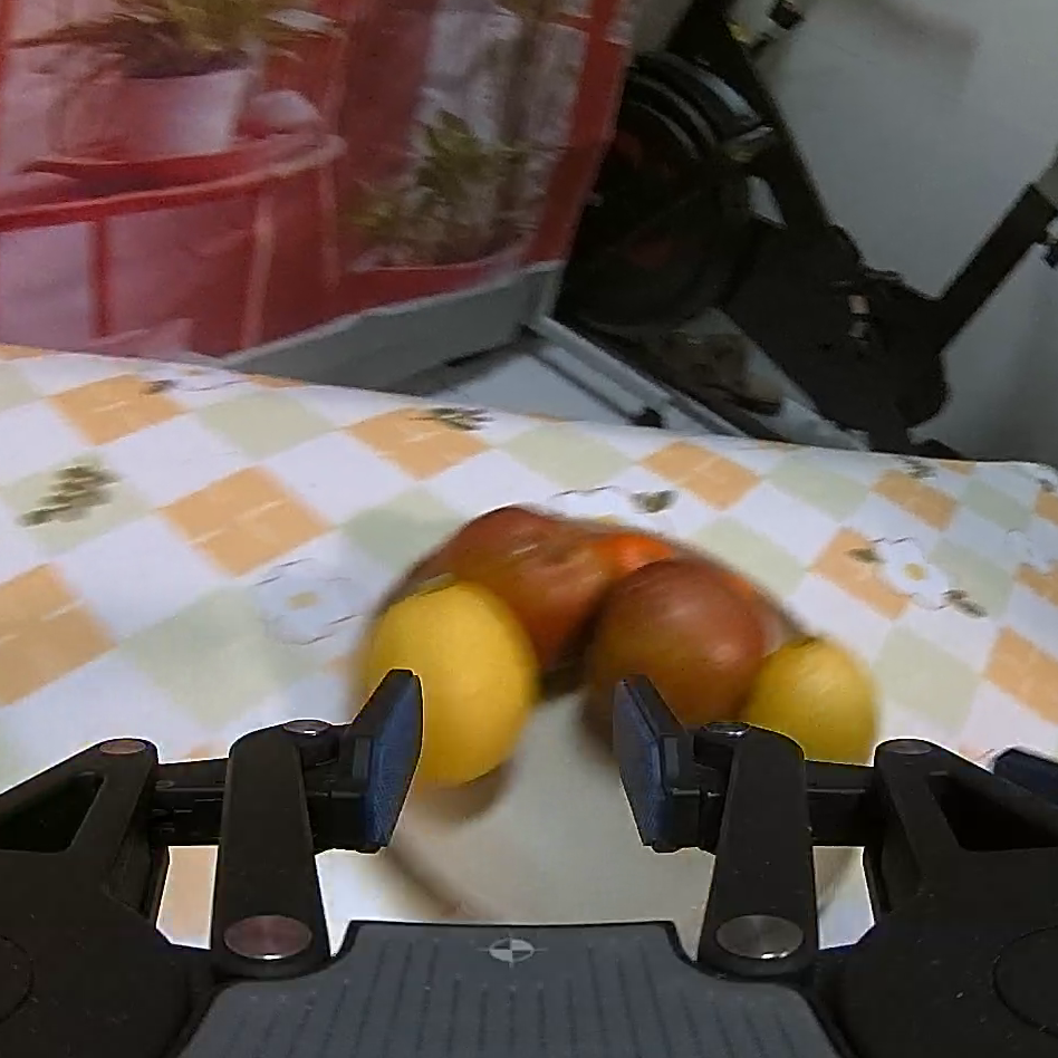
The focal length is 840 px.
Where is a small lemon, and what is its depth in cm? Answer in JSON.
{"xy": [452, 634], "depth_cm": 25.1}
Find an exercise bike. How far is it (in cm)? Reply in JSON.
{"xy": [670, 241], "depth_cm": 132.8}
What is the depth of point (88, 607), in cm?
30.0
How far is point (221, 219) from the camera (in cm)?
81.8
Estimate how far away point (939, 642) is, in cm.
39.6
